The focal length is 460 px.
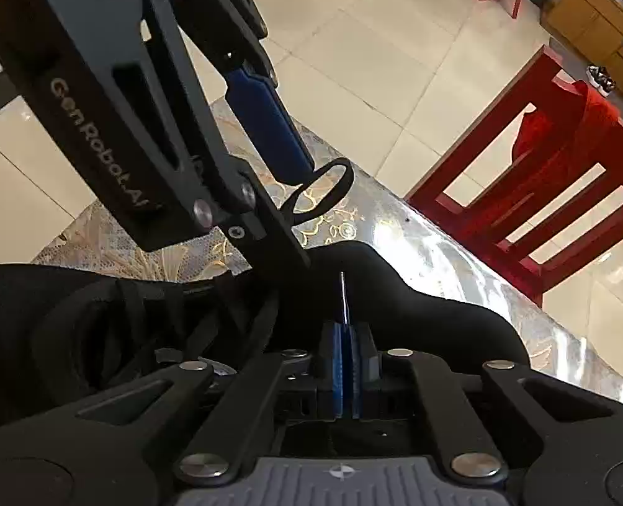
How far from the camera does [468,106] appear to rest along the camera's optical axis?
1.826 m

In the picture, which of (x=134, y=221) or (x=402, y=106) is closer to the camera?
(x=134, y=221)

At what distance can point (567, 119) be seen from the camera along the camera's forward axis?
2.073ft

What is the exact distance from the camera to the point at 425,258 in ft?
1.147

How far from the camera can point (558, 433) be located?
2.31 inches

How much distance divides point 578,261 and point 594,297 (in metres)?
1.019

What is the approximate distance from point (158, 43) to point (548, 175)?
0.751m

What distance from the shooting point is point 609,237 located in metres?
0.735

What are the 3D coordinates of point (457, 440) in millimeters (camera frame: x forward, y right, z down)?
(62, 21, 28)

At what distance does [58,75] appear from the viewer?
0.073 metres

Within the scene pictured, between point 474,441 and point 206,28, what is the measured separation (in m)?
0.162

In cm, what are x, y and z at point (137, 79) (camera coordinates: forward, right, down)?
(8.8, -3.7, -3.6)

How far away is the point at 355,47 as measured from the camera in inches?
68.02

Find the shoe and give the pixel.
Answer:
(2, 328)

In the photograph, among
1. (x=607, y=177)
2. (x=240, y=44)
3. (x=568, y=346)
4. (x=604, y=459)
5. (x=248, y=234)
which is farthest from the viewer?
(x=607, y=177)

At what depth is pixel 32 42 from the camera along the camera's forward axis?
6.7cm

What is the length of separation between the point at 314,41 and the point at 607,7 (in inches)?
97.00

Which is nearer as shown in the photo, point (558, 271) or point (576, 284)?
point (558, 271)
